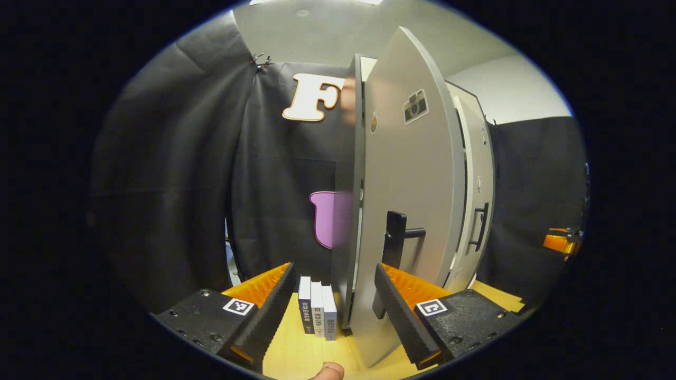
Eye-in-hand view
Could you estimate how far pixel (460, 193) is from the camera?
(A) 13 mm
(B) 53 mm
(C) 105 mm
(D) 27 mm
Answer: (C) 105 mm
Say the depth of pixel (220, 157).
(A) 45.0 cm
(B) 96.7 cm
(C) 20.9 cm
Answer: (A) 45.0 cm
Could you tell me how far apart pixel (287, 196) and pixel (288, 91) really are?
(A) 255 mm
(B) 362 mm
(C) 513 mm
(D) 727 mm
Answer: (C) 513 mm
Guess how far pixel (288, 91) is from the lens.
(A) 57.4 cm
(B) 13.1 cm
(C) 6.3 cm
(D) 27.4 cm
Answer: (A) 57.4 cm
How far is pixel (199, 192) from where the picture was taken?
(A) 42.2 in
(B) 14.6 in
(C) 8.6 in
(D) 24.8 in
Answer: (B) 14.6 in
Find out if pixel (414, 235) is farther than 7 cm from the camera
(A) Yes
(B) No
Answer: (A) Yes
